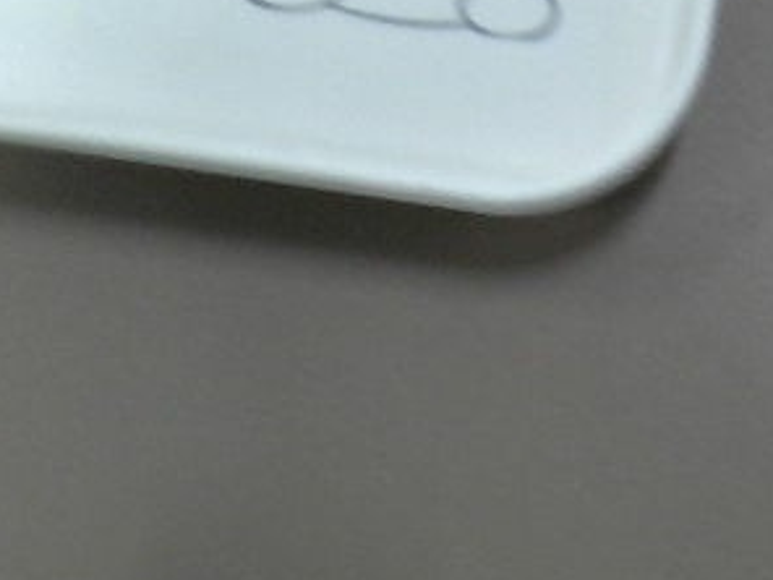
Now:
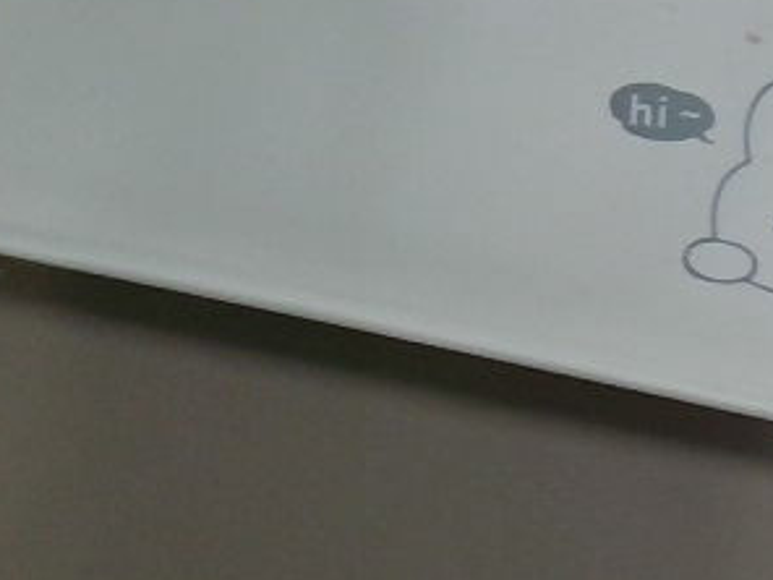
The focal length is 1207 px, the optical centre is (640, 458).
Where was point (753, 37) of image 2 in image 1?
out of view
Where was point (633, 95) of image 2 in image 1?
out of view
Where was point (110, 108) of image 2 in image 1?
out of view
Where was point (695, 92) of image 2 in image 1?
out of view
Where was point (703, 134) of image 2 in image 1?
out of view
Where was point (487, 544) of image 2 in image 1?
out of view
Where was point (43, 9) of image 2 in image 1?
out of view
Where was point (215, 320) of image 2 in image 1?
out of view
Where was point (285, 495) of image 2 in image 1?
out of view
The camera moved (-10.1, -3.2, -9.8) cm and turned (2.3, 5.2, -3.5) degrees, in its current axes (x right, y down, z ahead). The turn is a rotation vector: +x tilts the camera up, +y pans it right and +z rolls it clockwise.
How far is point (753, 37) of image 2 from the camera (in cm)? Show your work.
Same point in image 1: out of view, so can't triangulate
Depth by eye ≈ 33.2 cm
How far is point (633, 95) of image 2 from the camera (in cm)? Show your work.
Same point in image 1: out of view, so can't triangulate
Depth by eye ≈ 32.7 cm
